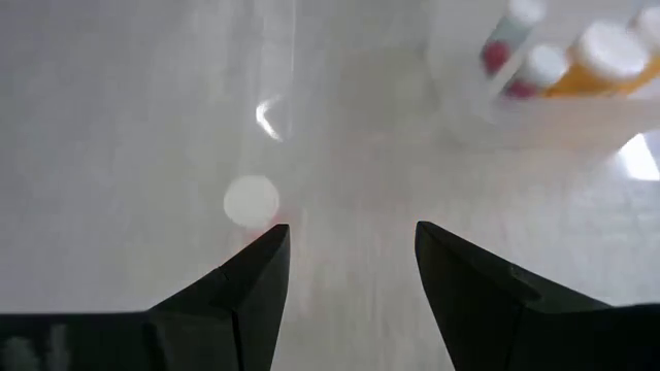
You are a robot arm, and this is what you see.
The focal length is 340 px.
**Question:** How wide is the orange bottle located at (608,53), so I know how far to open the claw? Tell me briefly.
**Answer:** The real width of the orange bottle located at (608,53) is roughly 5.0 cm.

**Question:** Tell me how wide the cap located at (547,65) is. Tell me briefly.
**Answer:** The breadth of the cap located at (547,65) is about 2.5 cm.

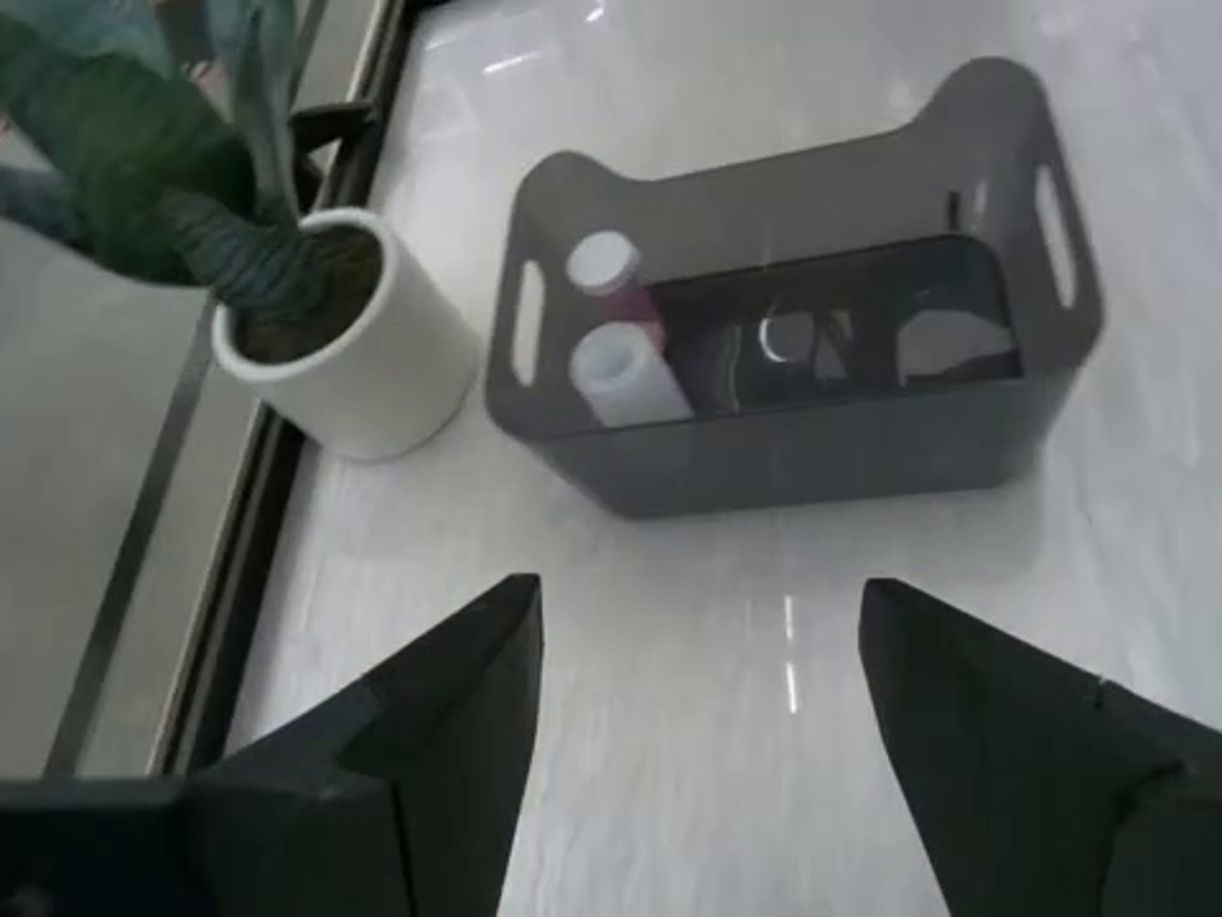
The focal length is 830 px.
**Question:** How wide is the white cap located at (604,258), so I know how far to open the claw? Tell me briefly.
**Answer:** The real width of the white cap located at (604,258) is roughly 2.8 cm.

